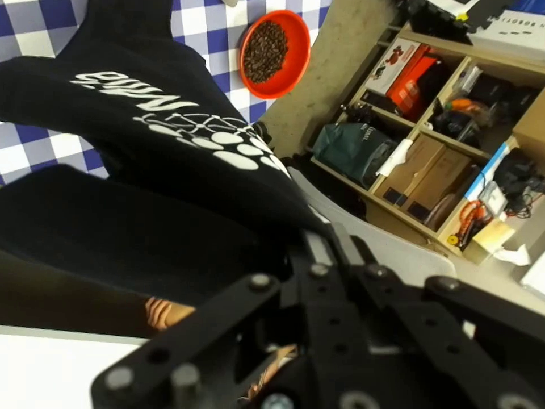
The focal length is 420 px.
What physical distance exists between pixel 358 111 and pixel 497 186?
750 millimetres

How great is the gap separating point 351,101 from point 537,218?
97.8 cm

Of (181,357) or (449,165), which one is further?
(449,165)

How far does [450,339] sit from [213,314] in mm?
55

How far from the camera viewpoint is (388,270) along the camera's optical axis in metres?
0.132

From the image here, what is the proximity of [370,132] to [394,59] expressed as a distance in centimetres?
42.6

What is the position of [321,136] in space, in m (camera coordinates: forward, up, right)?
(2.185, 0.353, 0.252)

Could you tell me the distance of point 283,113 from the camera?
6.818 feet

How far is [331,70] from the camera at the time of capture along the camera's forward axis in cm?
213.3

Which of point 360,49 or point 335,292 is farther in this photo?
point 360,49

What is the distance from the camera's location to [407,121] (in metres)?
1.950

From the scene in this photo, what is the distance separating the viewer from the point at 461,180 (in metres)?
1.746

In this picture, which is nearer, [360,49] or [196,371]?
[196,371]

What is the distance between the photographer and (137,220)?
0.174m

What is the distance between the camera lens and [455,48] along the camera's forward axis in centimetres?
191.1

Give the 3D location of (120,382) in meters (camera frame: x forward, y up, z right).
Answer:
(0.081, -0.036, -0.031)

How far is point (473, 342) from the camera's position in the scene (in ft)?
0.311
